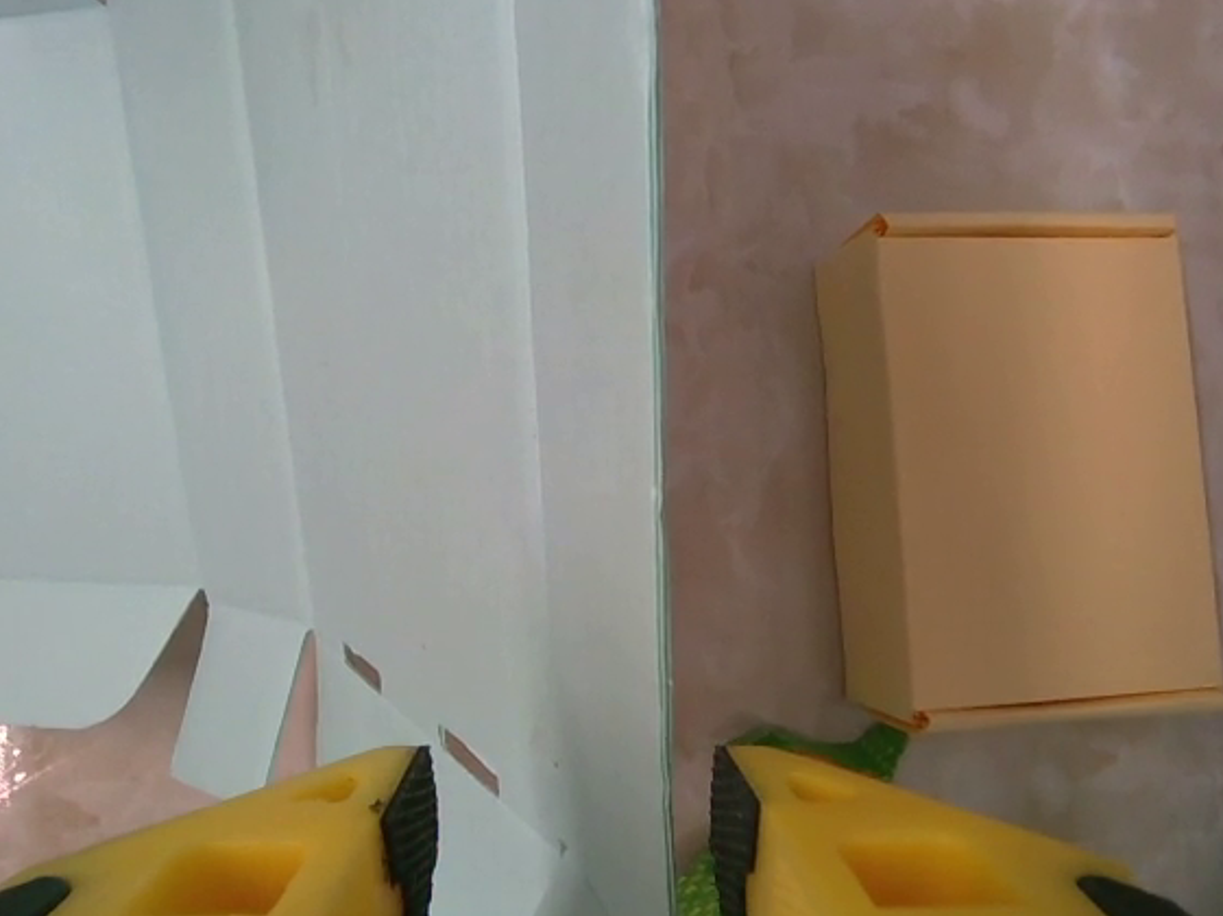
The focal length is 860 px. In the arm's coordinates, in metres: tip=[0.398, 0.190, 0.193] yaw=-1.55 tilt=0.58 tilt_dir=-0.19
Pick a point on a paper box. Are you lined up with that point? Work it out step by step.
Paper box: at (1023, 535)
Where the gripper would land: (573, 784)
Error right in the image ≈ 0.153 m
Error up in the image ≈ 0.033 m
Image right, in the arm's axes = (cos(yaw), sin(yaw)) = (cos(-1.55), sin(-1.55)) = (0.021, -1.000)
Image up, in the arm's axes = (-sin(yaw), cos(yaw)) = (1.000, 0.021)
Move = error right × image right + error up × image up = 0.153 × (0.021, -1.000) + 0.033 × (1.000, 0.021) = (0.036, -0.152) m
Target = tip + move = (0.398, 0.190) + (0.036, -0.152) = (0.434, 0.038) m
Distance to move = √(0.036² + (-0.152)²) = 0.156 m
Lined up (within 0.02 m)? 0.156 ≥ 0.02, so no
